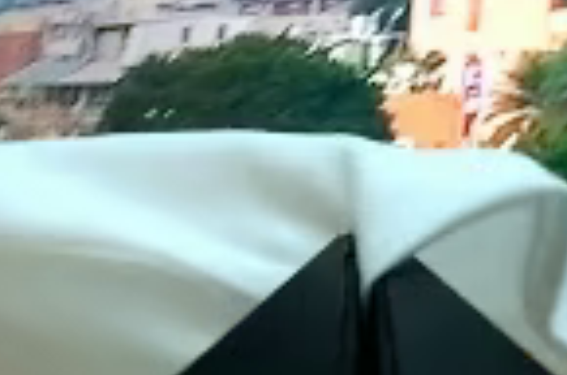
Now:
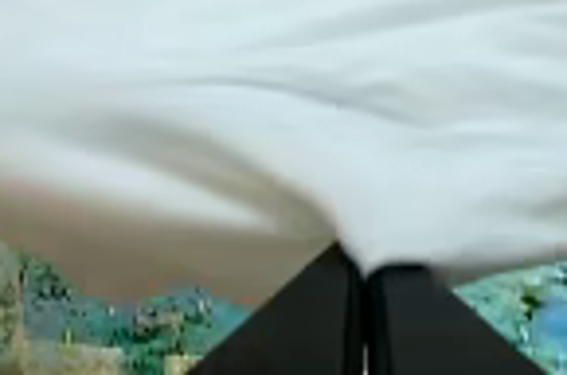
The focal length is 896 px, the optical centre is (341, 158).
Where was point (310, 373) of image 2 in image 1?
on the gripper
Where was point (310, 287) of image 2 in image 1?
on the gripper
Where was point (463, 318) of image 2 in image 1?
on the gripper
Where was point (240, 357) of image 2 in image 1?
on the gripper
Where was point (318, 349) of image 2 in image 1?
on the gripper
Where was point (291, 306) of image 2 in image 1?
on the gripper
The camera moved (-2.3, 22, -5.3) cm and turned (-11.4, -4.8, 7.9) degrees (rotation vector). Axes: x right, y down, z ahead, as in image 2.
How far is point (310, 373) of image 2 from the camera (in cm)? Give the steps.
Same point in image 1: it moves with the camera, so can't triangulate
Estimated depth ≈ 11.2 cm
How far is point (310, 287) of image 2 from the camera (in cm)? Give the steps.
Same point in image 1: it moves with the camera, so can't triangulate
Estimated depth ≈ 14.0 cm
